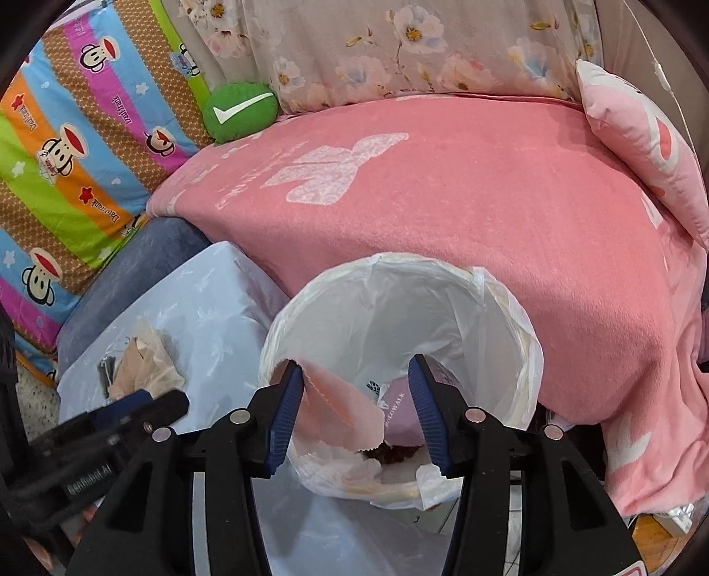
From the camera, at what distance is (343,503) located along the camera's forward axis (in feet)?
0.602

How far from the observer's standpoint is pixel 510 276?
9.32 inches

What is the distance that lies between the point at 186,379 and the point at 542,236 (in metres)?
0.454

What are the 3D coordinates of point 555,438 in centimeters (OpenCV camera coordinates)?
(6.2, 4.3, 6.0)

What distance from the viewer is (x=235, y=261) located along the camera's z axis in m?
0.446

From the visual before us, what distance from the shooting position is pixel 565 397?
267 mm

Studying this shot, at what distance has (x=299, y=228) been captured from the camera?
0.384m

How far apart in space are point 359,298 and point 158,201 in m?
0.972

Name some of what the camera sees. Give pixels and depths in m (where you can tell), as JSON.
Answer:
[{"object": "pink cloth", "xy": [341, 408]}, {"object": "bin", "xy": [527, 355], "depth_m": 0.192}]

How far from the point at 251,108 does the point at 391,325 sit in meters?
1.151

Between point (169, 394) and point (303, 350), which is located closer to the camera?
point (169, 394)

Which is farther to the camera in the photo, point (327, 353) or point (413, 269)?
point (327, 353)

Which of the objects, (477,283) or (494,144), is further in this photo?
(494,144)

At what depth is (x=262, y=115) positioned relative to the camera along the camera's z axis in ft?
3.171

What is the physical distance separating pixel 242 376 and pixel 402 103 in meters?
0.812

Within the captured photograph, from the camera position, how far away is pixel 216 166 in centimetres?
75.8

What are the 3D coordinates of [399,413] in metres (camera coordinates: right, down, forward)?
(0.061, 0.162, 0.360)

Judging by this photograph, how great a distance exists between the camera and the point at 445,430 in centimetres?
7.6
